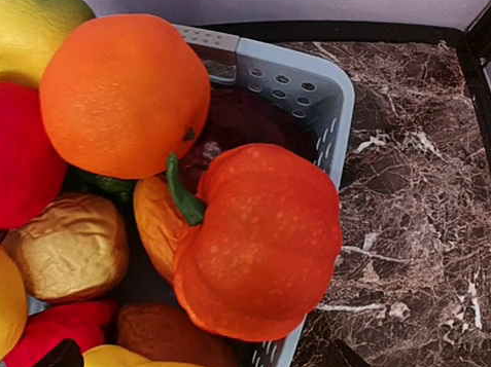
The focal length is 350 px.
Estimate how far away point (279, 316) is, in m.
0.111
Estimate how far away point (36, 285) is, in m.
0.179
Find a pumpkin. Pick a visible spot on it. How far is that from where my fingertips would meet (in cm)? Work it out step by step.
Where the fingertips would meet: pixel (202, 361), depth: about 9.4 cm
Pumpkin: pixel (257, 249), depth: about 10.8 cm
Forward = object depth - fingertip depth = 10.8 - 9.4 = 1.4 cm
Right of the fingertips: about 1.7 cm
Down from the fingertips: about -3.1 cm
Total distance = sqrt(forward^2 + right^2 + down^2) = sqrt(1.4^2 + 1.7^2 + (-3.1)^2) = 3.8 cm
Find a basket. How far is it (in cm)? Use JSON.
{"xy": [306, 84], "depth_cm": 18.0}
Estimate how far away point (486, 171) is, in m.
0.225
